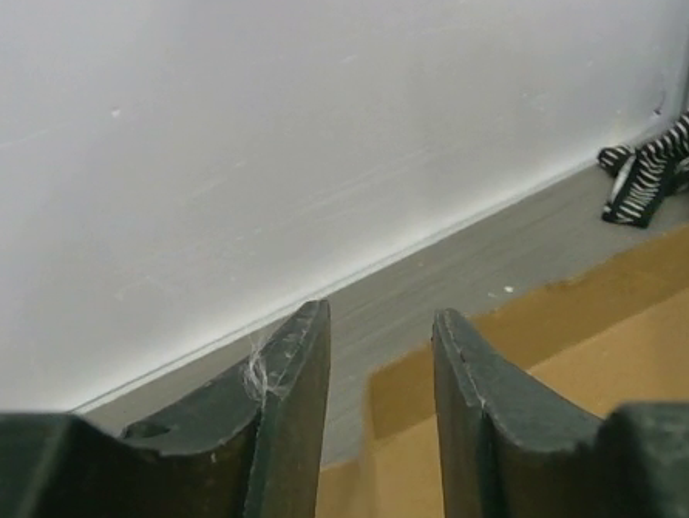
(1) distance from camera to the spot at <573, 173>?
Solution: 28.3 in
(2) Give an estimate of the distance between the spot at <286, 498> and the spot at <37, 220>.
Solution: 17.5 in
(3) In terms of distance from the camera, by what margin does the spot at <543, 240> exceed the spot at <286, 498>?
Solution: 21.4 in
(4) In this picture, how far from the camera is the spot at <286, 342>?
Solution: 4.6 in
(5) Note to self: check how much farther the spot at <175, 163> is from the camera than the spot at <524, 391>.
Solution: 16.1 in
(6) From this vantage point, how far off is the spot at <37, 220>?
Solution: 18.4 in
